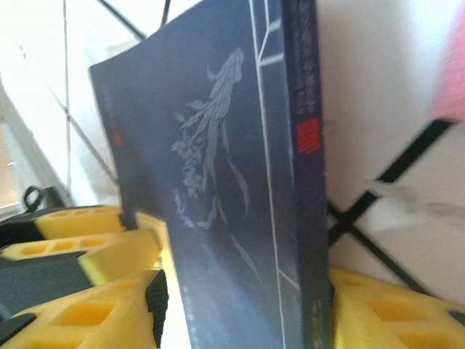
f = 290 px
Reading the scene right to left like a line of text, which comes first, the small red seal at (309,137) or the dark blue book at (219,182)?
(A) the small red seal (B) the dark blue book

(A) the small red seal

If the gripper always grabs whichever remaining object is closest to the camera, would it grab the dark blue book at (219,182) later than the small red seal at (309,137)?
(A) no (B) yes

(B) yes

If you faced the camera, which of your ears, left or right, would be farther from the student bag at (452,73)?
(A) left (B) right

(B) right

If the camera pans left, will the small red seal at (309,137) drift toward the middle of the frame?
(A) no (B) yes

(A) no

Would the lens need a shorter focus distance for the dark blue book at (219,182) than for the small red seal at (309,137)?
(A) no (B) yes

(A) no

